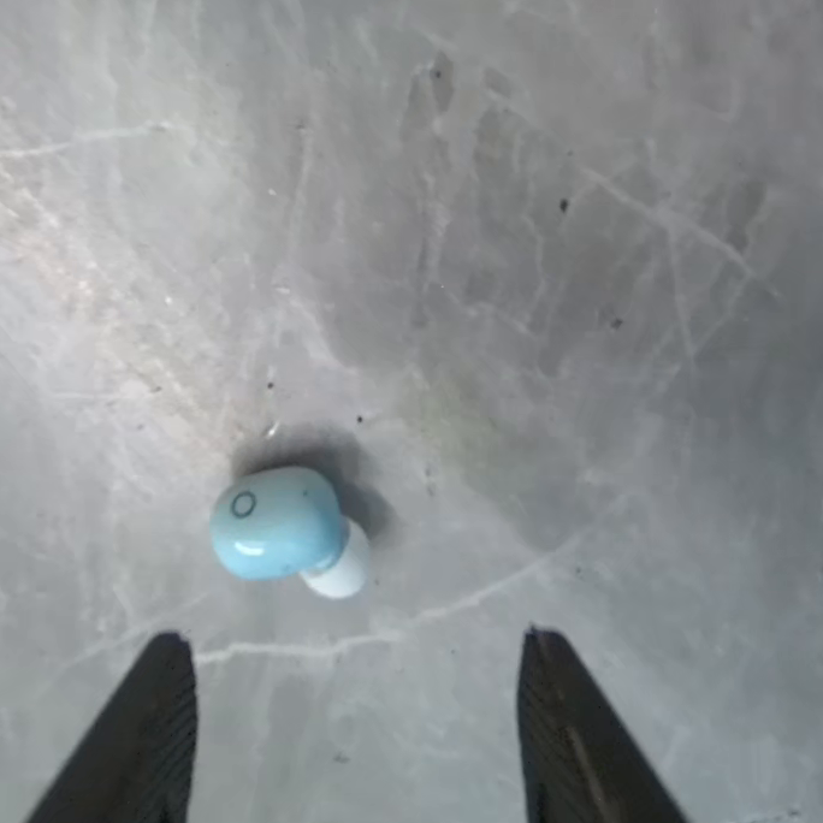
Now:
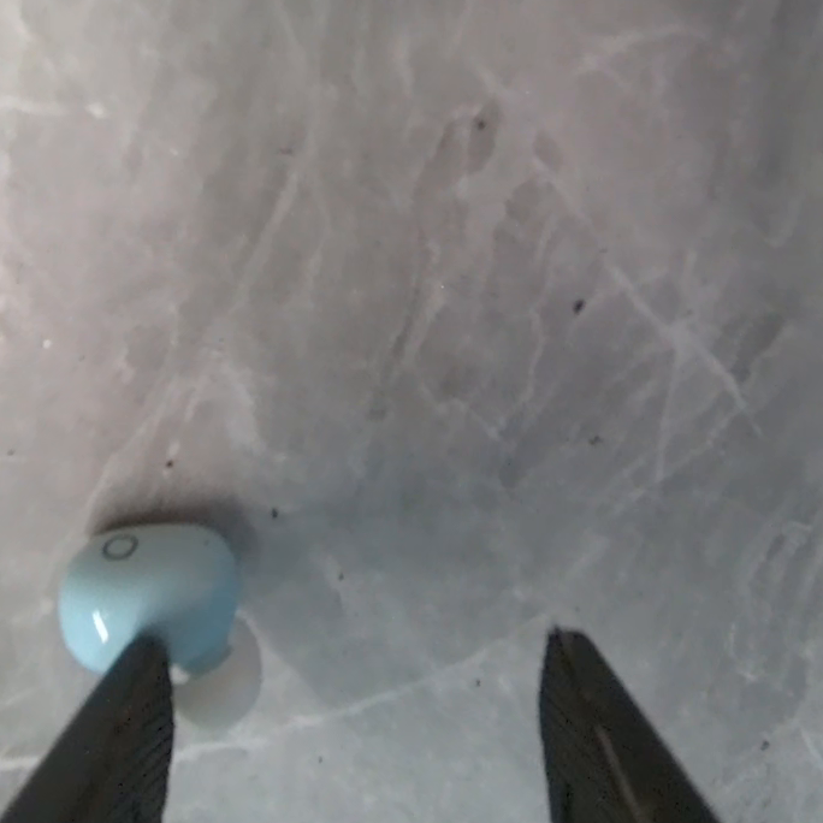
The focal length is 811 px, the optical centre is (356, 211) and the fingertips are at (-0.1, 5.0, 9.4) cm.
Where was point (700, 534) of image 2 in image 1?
[754, 404]
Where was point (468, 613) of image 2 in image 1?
[550, 500]
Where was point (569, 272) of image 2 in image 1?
[545, 177]
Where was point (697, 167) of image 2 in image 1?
[630, 68]
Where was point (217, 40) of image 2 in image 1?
[234, 58]
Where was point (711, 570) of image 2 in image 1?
[779, 440]
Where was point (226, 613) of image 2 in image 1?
[333, 528]
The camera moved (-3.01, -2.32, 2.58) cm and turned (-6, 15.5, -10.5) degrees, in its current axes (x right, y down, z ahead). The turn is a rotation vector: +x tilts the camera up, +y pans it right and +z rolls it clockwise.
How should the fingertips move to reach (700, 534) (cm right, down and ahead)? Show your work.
Match in image 1: (754, 404)
Lens distortion: small
Corrected for the turn = (754, 404) rotated by (6, -15.5, 10.5) degrees = (475, 347)
Parallax in x = 475 - 700 = -225 px
Pixels from centre = 475 - 356 = 119 px
Depth = (focal length * move right - pixels from centre * move ahead) / parallax = (811 * (-3.01) - 119 * 2.58) / (-225) = (-2441.11 - 307.02) / (-225) = -2748.13 / (-225) = 12.2 cm
Right of the camera ≈ 5.2 cm
Down from the camera ≈ 4.6 cm
From the fingertips = (right, down, depth) - fingertips = (5.2, 4.6, 12.2) - (-0.1, 5.0, 9.4) = (5.3, -0.4, 2.8) cm
Between the fingers? no
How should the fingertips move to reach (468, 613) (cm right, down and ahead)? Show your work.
Match in image 1: (550, 500)
Lens distortion: small
Corrected for the turn = (550, 500) rotated by (6, -15.5, 10.5) degrees = (280, 412)
Parallax in y = 412 - 613 = -201 px
Pixels from centre = 412 - 211 = 201 px
Depth = (focal length * move down - pixels from centre * move ahead) / parallax = (811 * (-2.32) - 201 * 2.58) / (-201) = (-1881.52 - 518.58) / (-201) = -2400.1 / (-201) = 11.9 cm
Right of the camera ≈ 1.6 cm
Down from the camera ≈ 5.5 cm
From the fingertips = (right, down, depth) - fingertips = (1.6, 5.5, 11.9) - (-0.1, 5.0, 9.4) = (1.7, 0.5, 2.5) cm
Between the fingers? no
